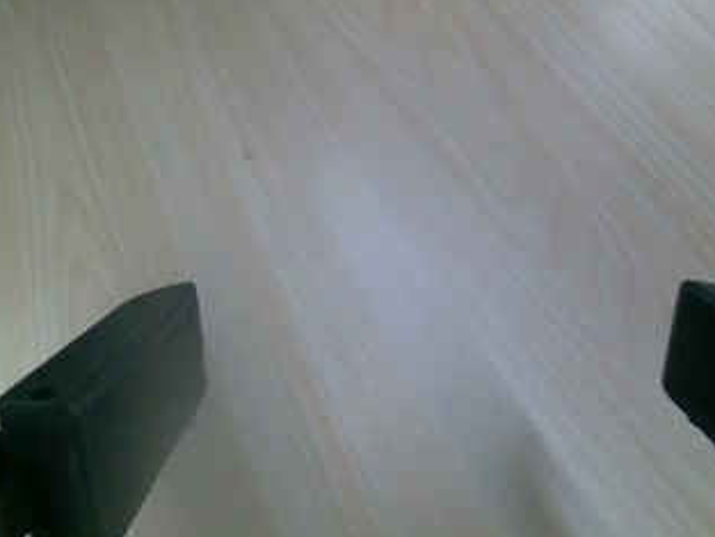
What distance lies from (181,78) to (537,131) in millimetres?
171

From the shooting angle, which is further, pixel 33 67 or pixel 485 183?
pixel 33 67

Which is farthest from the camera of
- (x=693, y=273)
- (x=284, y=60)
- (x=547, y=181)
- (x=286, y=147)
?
(x=284, y=60)

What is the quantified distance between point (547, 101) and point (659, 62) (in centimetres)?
5.6

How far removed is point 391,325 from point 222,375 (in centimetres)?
6.2

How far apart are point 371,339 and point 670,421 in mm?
99

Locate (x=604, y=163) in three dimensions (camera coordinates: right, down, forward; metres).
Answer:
(0.100, -0.043, 0.195)

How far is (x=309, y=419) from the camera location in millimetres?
165

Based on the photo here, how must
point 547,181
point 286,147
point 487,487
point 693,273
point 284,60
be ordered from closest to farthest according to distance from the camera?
point 487,487, point 693,273, point 547,181, point 286,147, point 284,60

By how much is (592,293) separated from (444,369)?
0.06 metres

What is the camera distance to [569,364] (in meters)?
0.16

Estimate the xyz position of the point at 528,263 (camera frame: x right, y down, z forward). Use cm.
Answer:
(6.3, -0.2, 18.0)

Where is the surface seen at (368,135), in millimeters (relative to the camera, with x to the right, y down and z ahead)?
(5, -58, 217)

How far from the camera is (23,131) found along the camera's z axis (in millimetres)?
243

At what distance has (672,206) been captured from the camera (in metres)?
0.18

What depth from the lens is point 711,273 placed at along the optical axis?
169mm

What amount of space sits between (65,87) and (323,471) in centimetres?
22.5

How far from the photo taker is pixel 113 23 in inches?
10.75

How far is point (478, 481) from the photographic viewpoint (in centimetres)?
15.0

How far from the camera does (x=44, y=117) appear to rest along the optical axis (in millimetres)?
245

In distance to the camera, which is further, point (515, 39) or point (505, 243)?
point (515, 39)

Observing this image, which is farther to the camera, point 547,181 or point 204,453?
point 547,181

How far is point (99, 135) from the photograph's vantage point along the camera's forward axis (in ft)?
0.77
